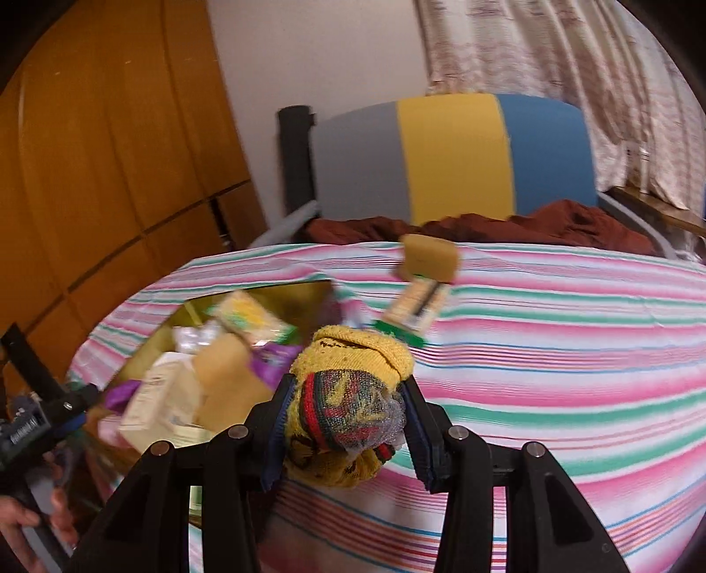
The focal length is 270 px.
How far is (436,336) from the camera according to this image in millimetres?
269

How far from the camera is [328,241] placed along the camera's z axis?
58.0 centimetres

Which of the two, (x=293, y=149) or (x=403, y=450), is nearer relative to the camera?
(x=403, y=450)

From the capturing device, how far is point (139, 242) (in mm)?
766

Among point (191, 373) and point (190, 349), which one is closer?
point (191, 373)

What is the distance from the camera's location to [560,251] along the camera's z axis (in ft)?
1.13

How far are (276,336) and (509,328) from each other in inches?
10.25

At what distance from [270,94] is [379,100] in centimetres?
57.0

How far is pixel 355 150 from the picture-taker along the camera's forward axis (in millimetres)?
898

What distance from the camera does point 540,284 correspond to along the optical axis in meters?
0.29

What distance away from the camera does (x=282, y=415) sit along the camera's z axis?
0.09 metres

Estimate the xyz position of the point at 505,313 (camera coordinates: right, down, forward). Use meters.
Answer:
(0.179, 0.006, 0.268)

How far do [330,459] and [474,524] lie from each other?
5.6 cm

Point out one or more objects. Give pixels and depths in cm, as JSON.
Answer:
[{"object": "rolled yellow sock", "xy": [348, 396], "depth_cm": 8.8}, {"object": "striped tablecloth", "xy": [551, 352], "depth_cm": 20.7}, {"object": "striped packet", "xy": [410, 318], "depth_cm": 27.0}, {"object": "tan sponge", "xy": [430, 258], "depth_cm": 33.5}]

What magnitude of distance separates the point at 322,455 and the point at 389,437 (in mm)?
25

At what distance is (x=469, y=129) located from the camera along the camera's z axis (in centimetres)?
71.0

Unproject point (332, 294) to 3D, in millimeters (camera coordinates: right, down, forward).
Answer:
(-15, -14, 292)

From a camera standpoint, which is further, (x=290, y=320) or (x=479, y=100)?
(x=479, y=100)
